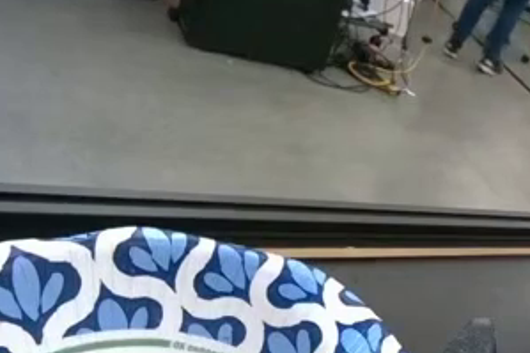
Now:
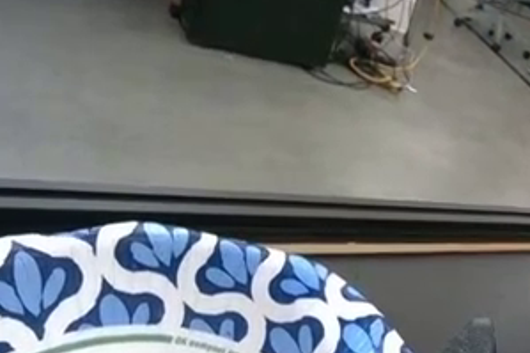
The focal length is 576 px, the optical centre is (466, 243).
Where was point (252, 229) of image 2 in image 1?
[250, 234]
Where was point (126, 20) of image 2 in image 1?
[125, 23]
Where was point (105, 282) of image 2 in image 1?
[103, 287]
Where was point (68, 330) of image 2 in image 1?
[66, 335]
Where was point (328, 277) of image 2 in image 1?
[326, 282]
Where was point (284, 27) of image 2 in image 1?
[282, 30]
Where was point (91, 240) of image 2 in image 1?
[89, 245]
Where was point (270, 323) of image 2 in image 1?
[268, 328]
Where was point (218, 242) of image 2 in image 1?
[217, 246]
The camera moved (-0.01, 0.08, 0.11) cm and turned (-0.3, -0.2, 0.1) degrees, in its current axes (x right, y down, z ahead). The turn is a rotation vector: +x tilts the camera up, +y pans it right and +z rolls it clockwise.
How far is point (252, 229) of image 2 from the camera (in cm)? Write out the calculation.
In image 1: (250, 234)
Lens distortion: small
Without the rotation = (250, 234) rotated by (0.3, 0.2, -0.1) degrees = (252, 231)
Disparity in y = 231 - 229 = 2 px, too small to triangulate
Depth: about 29.8 cm
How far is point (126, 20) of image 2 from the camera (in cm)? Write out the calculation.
In image 1: (125, 23)
Lens distortion: small
Without the rotation = (125, 23) rotated by (0.3, 0.2, -0.1) degrees = (127, 21)
Disparity in x = 127 - 126 = 1 px, too small to triangulate
Depth: about 204.1 cm
